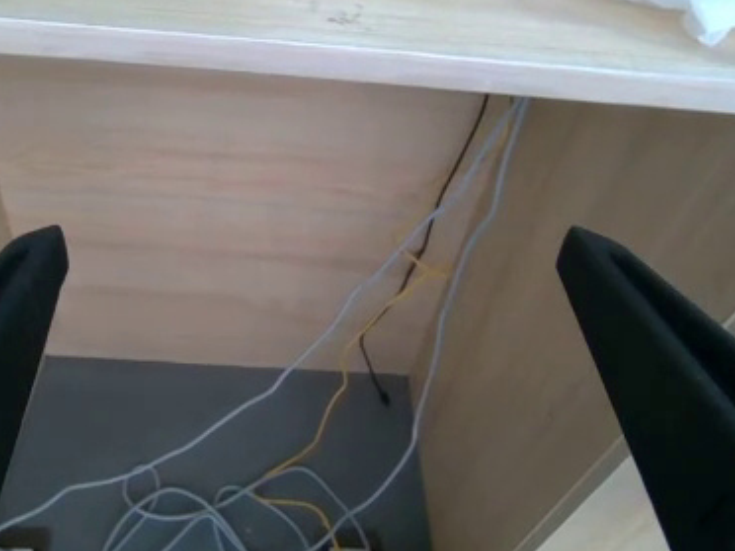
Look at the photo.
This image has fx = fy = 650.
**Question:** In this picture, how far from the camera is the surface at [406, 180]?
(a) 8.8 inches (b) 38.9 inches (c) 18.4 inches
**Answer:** b

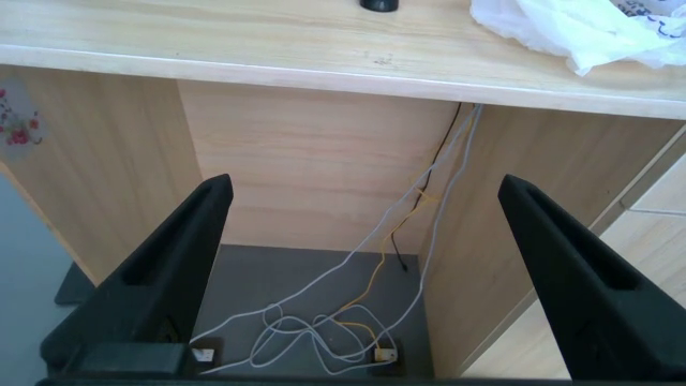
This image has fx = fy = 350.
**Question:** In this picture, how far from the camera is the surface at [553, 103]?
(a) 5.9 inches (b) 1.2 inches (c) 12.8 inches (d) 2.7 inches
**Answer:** c

